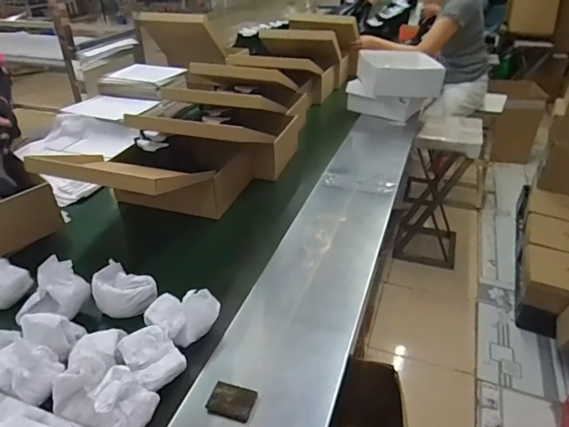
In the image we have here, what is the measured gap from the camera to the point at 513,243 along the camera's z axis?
7.724 feet

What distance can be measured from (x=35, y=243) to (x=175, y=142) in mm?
449

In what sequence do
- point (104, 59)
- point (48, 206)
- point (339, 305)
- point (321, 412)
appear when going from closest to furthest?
1. point (321, 412)
2. point (339, 305)
3. point (48, 206)
4. point (104, 59)

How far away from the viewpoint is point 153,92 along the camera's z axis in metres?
1.638

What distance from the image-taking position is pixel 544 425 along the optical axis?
148.3cm

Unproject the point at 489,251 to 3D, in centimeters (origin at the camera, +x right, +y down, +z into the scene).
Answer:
(110.8, 20.5, 229.1)

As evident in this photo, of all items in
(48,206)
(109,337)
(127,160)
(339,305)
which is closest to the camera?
(109,337)

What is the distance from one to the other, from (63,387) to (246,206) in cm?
71.7

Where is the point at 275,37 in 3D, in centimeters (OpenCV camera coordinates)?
(-4.3, -82.2, 198.4)

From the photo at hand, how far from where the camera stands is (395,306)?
2.168 metres

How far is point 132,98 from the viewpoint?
5.672ft

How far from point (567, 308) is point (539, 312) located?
12.3cm

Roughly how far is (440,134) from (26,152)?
5.719 ft

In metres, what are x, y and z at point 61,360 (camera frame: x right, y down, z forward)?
(-0.387, 0.255, 0.736)

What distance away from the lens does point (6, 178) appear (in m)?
1.083

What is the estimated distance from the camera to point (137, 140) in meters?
1.241

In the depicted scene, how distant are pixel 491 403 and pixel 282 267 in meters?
1.131

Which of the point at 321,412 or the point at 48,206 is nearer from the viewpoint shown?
the point at 321,412

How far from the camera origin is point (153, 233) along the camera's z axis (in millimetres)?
1140

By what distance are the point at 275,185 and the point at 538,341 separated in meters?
1.340

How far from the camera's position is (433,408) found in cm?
190.6

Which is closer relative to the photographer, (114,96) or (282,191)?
(282,191)
